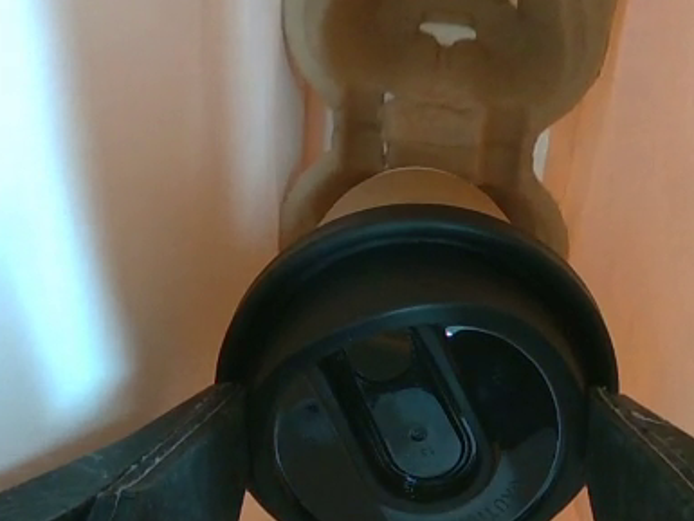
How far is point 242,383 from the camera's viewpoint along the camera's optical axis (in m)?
0.138

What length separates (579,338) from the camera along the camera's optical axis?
0.131 metres

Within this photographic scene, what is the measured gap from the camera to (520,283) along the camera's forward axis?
128 mm

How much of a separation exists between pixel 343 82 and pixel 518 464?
0.109 m

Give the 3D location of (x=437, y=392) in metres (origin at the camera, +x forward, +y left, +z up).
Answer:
(0.131, -0.017, -0.024)

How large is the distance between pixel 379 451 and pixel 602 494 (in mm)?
44

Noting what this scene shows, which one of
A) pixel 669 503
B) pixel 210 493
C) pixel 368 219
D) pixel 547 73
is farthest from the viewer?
pixel 547 73

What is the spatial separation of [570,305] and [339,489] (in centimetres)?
5.7

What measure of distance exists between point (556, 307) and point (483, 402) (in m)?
0.022

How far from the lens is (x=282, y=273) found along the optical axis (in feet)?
0.450

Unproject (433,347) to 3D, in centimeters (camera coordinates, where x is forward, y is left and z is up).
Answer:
(12.5, -1.6, -1.5)

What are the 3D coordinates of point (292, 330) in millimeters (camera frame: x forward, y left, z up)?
(129, 9, -13)

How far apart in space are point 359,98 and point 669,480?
0.439ft

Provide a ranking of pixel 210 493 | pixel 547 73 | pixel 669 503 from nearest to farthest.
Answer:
pixel 669 503, pixel 210 493, pixel 547 73

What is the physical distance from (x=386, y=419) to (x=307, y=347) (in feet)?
0.080

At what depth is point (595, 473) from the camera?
11.7 cm

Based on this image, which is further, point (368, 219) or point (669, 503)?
point (368, 219)

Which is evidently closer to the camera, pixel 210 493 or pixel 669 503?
pixel 669 503

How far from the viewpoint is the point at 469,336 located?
12.5cm

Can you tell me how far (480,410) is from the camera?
0.425 ft

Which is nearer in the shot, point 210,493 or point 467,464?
point 210,493

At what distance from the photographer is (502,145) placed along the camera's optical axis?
0.191 m

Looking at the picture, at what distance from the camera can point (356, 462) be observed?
0.137 m
